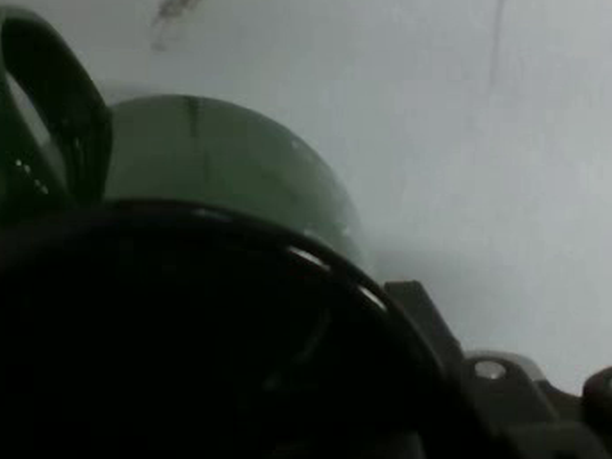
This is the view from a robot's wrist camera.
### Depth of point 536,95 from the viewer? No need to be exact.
That's 25 cm.

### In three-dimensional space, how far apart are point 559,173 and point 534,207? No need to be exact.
roughly 1 cm

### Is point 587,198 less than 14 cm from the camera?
No

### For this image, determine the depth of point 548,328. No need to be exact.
Around 26 cm.

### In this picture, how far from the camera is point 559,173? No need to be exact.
It's 25 cm away.

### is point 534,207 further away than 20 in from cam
No

